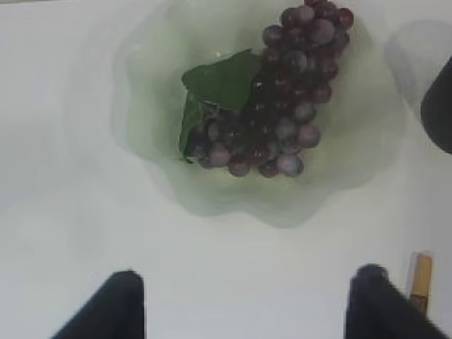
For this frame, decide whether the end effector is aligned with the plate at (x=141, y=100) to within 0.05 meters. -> nope
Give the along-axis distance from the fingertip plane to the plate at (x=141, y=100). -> About 0.398 meters.
